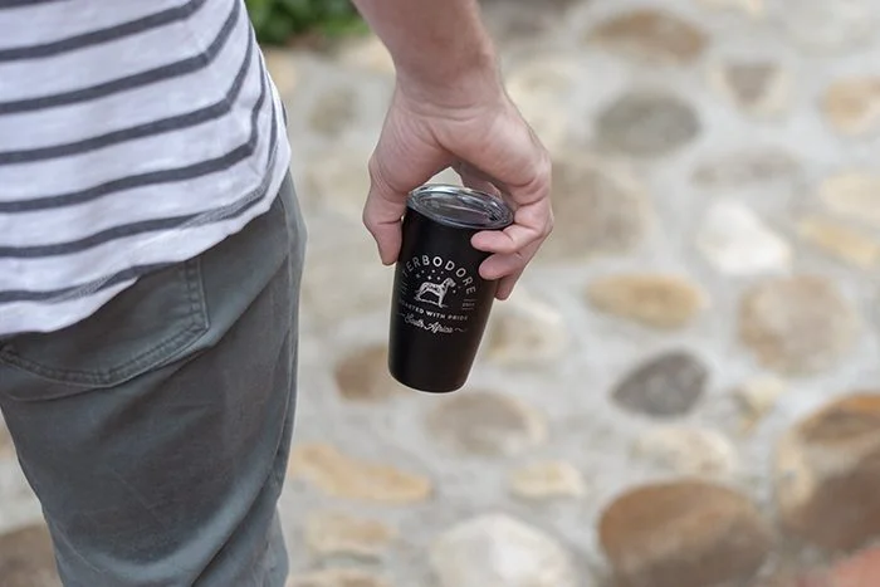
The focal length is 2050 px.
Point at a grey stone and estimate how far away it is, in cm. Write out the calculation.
Position in the image: (487, 424)
Edge pixels: (426, 417), (546, 430)
Size in the image = √((546 - 426)² + (430 - 417)²) = 121 px
True size ≈ 14.3 cm
Depth = focal length · true size / size in the image = 2050 · 14.3 / 121 = 242.3 cm
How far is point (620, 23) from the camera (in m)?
3.29
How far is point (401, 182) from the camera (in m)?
1.44
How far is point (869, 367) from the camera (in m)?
2.52
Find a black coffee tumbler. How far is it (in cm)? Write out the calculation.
Position in the image: (441, 285)
Edge pixels: (426, 391), (456, 187)
Size in the image = √((456 - 426)² + (391 - 187)²) = 206 px
True size ≈ 15.1 cm
Depth = focal length · true size / size in the image = 2050 · 15.1 / 206 = 150.3 cm
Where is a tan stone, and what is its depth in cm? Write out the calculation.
Position in the image: (356, 477)
Edge pixels: (291, 459), (430, 495)
Size in the image = √((430 - 291)² + (495 - 459)²) = 144 px
True size ≈ 16.5 cm
Depth = focal length · true size / size in the image = 2050 · 16.5 / 144 = 234.9 cm
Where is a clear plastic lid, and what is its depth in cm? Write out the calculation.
Position in the image: (460, 206)
Edge pixels: (409, 197), (512, 218)
Size in the image = √((512 - 409)² + (218 - 197)²) = 105 px
True size ≈ 7.6 cm
Depth = focal length · true size / size in the image = 2050 · 7.6 / 105 = 148.4 cm
